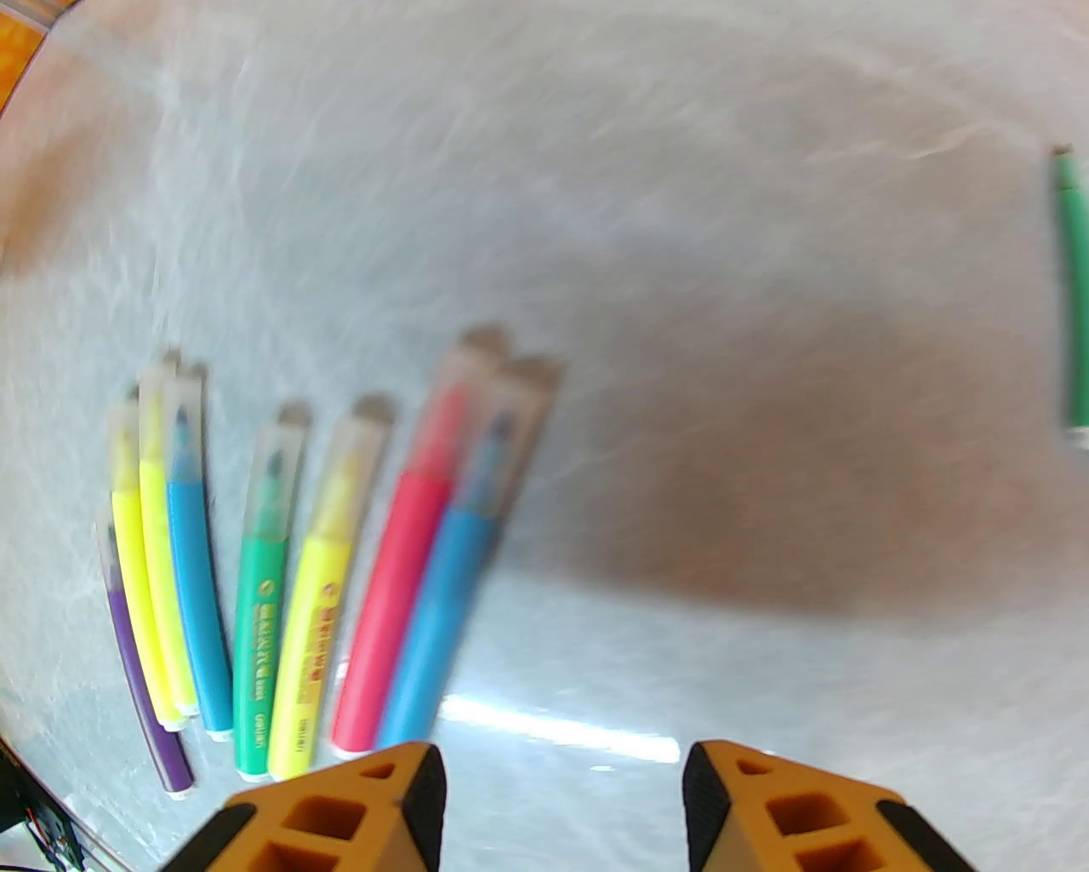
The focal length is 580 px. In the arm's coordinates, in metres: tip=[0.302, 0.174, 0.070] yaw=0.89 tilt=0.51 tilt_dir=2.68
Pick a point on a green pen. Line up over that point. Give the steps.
Green pen: at (274, 477)
Spot straight below the gripper: (588, 648)
Error right in the picture ≈ -0.099 m
Error up in the picture ≈ 0.049 m
Picture right, in the arm's axes = (cos(yaw), sin(yaw)) = (cos(0.89), sin(0.89)) = (0.629, 0.777)
Picture up, in the arm's axes = (-sin(yaw), cos(yaw)) = (-0.777, 0.629)
Move = error right × picture right + error up × picture up = -0.099 × (0.629, 0.777) + 0.049 × (-0.777, 0.629) = (-0.100, -0.046) m
Goal = tip + move = (0.302, 0.174) + (-0.100, -0.046) = (0.202, 0.128) m
Distance to move = √((-0.100)² + (-0.046)²) = 0.110 m
Already lined up (within 0.02 m)? 0.110 ≥ 0.02, so no
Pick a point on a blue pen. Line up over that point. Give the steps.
Blue pen: at (183, 392)
Spot straight below the gripper: (588, 648)
Error right in the picture ≈ -0.144 m
Error up in the picture ≈ 0.079 m
Picture right, in the arm's axes = (cos(yaw), sin(yaw)) = (cos(0.89), sin(0.89)) = (0.629, 0.777)
Picture up, in the arm's axes = (-sin(yaw), cos(yaw)) = (-0.777, 0.629)
Move = error right × picture right + error up × picture up = -0.144 × (0.629, 0.777) + 0.079 × (-0.777, 0.629) = (-0.152, -0.062) m
Goal = tip + move = (0.302, 0.174) + (-0.152, -0.062) = (0.150, 0.112) m
Distance to move = √((-0.152)² + (-0.062)²) = 0.164 m
Already lined up (within 0.02 m)? 0.164 ≥ 0.02, so no
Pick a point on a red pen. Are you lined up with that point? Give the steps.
Red pen: at (452, 415)
Spot straight below the gripper: (588, 648)
Error right in the picture ≈ -0.039 m
Error up in the picture ≈ 0.066 m
Picture right, in the arm's axes = (cos(yaw), sin(yaw)) = (cos(0.89), sin(0.89)) = (0.629, 0.777)
Picture up, in the arm's axes = (-sin(yaw), cos(yaw)) = (-0.777, 0.629)
Move = error right × picture right + error up × picture up = -0.039 × (0.629, 0.777) + 0.066 × (-0.777, 0.629) = (-0.076, 0.011) m
Goal = tip + move = (0.302, 0.174) + (-0.076, 0.011) = (0.226, 0.185) m
Distance to move = √((-0.076)² + 0.011²) = 0.077 m
Lined up (within 0.02 m)? 0.077 ≥ 0.02, so no
